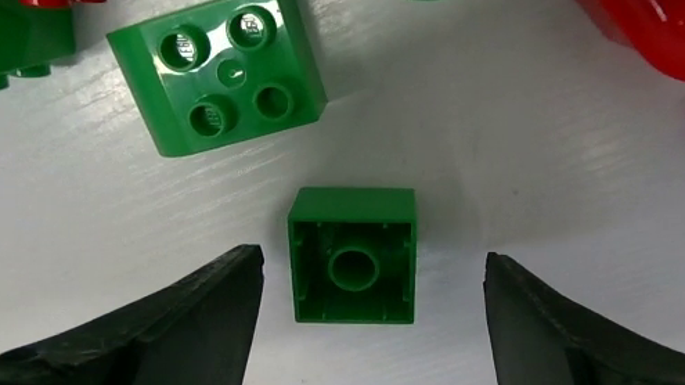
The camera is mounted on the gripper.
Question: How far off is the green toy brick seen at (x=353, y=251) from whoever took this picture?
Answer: That's 0.136 m.

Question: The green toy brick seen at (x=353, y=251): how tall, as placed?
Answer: It's 0.023 m tall.

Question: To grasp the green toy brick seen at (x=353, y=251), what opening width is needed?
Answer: I'd estimate 0.031 m.

